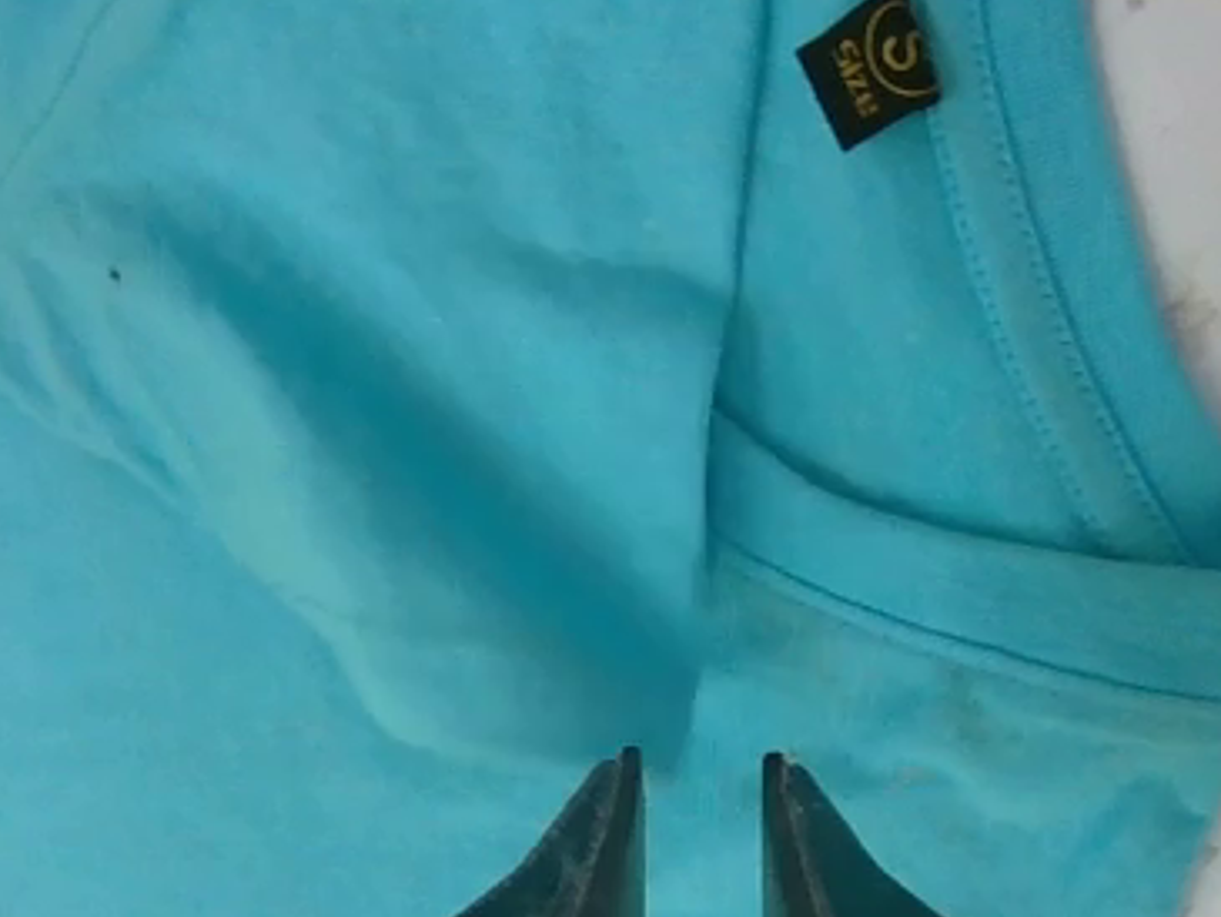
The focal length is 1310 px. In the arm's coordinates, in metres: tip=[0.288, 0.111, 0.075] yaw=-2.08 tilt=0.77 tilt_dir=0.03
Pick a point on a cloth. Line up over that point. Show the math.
Cloth: pixel (322, 406)
Going straight down, the gripper lands at: (881, 659)
Error right in the image ≈ -0.094 m
Error up in the image ≈ 0.038 m
Image right, in the arm's axes = (cos(yaw), sin(yaw)) = (cos(-2.08), sin(-2.08)) = (-0.487, -0.873)
Image up, in the arm's axes = (-sin(yaw), cos(yaw)) = (0.873, -0.487)
Move = error right × image right + error up × image up = -0.094 × (-0.487, -0.873) + 0.038 × (0.873, -0.487) = (0.079, 0.064) m
Target = tip + move = (0.288, 0.111) + (0.079, 0.064) = (0.367, 0.175) m
Distance to move = √(0.079² + 0.064²) = 0.102 m
Lined up to begin with (within 0.02 m)? 0.102 ≥ 0.02, so no
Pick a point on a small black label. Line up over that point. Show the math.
Small black label: pixel (868, 61)
Going straight down, the gripper lands at: (881, 659)
Error right in the image ≈ -0.001 m
Error up in the image ≈ 0.085 m
Image right, in the arm's axes = (cos(yaw), sin(yaw)) = (cos(-2.08), sin(-2.08)) = (-0.487, -0.873)
Image up, in the arm's axes = (-sin(yaw), cos(yaw)) = (0.873, -0.487)
Move = error right × image right + error up × image up = -0.001 × (-0.487, -0.873) + 0.085 × (0.873, -0.487) = (0.075, -0.041) m
Target = tip + move = (0.288, 0.111) + (0.075, -0.041) = (0.363, 0.070) m
Distance to move = √(0.075² + (-0.041)²) = 0.085 m
Lined up to begin with (within 0.02 m)? 0.085 ≥ 0.02, so no
